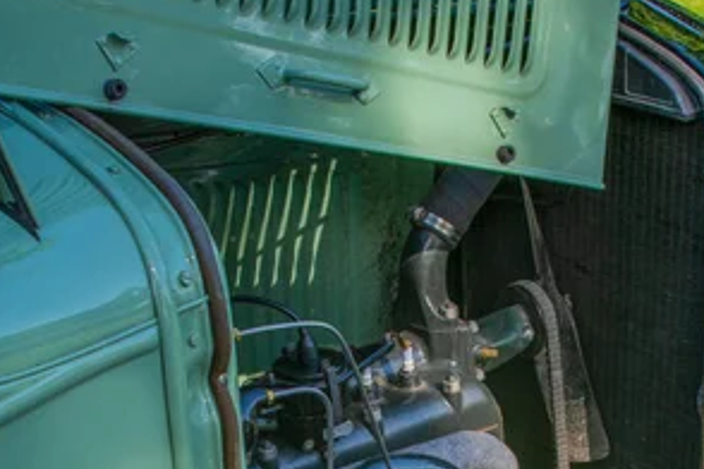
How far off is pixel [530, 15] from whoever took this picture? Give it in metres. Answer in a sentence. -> That's 2.17 m.
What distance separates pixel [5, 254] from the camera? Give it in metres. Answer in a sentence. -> The depth is 1.70 m.
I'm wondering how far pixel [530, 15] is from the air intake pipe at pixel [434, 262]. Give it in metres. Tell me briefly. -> roughly 0.26 m
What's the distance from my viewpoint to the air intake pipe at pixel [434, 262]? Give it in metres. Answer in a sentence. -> It's about 2.28 m away.
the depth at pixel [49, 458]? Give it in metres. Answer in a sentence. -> The camera is 1.69 m from pixel [49, 458].
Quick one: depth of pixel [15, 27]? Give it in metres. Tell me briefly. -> Roughly 1.90 m from the viewpoint.
